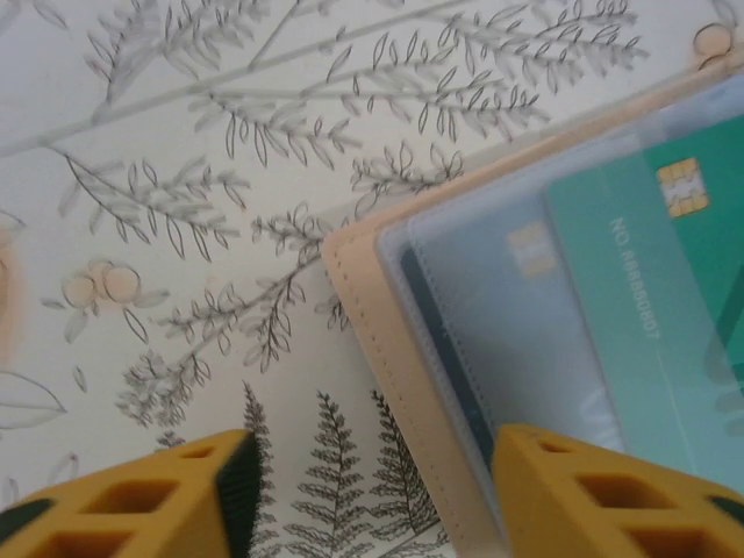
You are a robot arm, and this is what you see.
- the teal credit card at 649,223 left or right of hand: right
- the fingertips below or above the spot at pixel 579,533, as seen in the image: above
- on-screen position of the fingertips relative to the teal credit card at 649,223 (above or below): below
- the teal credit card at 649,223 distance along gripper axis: 1in
